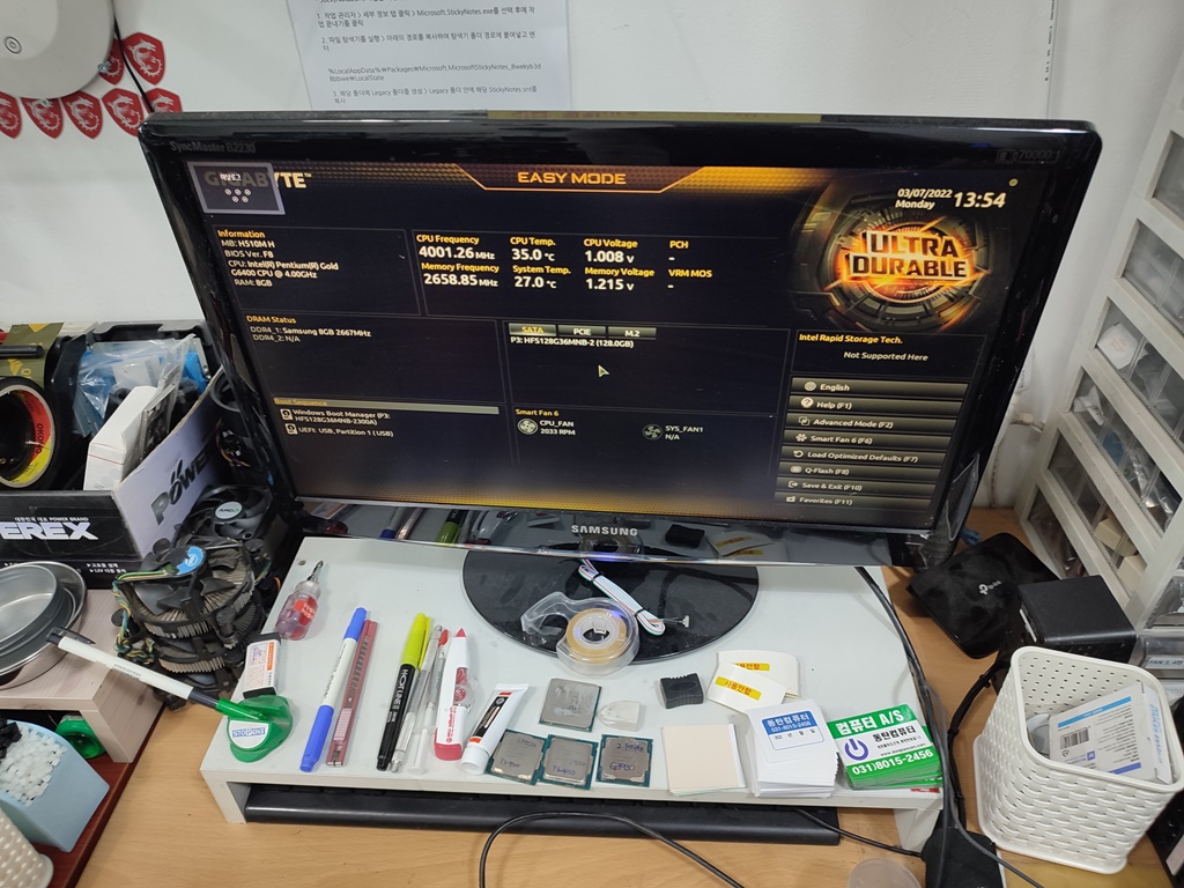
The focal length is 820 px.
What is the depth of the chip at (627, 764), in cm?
59.2
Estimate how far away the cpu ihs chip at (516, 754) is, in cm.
59.7
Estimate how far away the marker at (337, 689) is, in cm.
64.7
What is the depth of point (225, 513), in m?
0.853
